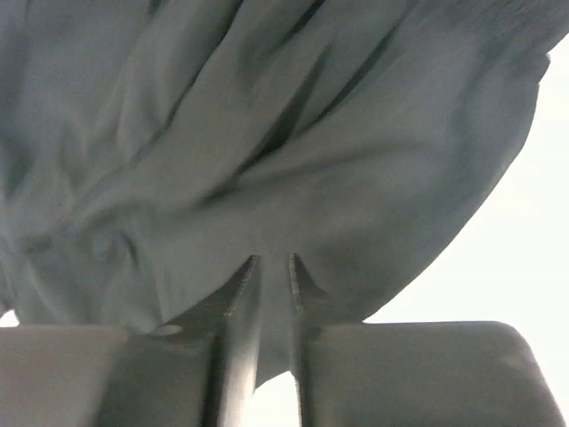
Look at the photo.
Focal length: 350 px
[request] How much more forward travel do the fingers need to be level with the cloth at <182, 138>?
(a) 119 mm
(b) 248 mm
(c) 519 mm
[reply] (a) 119 mm
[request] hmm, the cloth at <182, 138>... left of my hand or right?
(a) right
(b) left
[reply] (b) left
